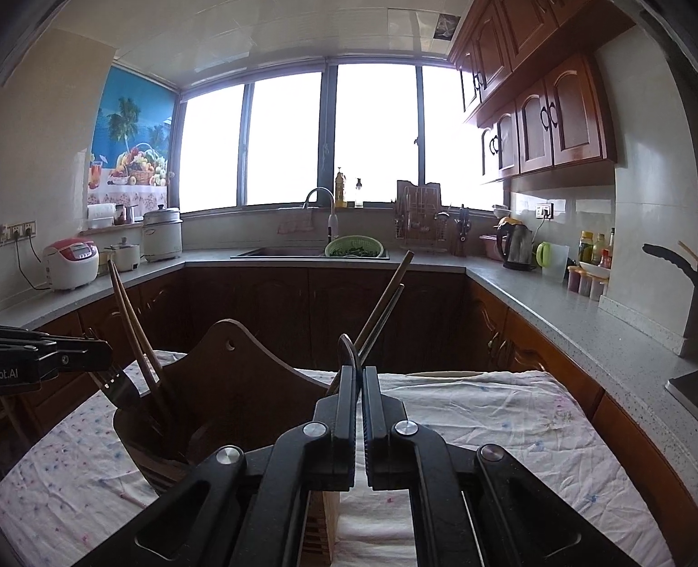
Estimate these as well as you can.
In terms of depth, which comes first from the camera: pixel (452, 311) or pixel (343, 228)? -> pixel (452, 311)
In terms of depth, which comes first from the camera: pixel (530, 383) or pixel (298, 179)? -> pixel (530, 383)
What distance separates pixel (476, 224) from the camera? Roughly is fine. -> 1.6 m
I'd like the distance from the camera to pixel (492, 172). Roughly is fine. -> 1.4 m
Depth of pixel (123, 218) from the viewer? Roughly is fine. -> 1.4 m
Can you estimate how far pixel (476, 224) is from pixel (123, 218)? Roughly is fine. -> 2.3 m
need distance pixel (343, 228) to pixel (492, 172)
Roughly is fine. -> 1.0 m
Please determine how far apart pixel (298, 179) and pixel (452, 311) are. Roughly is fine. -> 1.4 m
